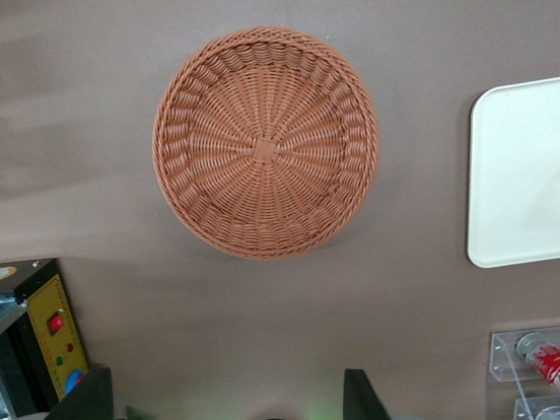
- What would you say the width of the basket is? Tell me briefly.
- Somewhere near 11.3 inches.
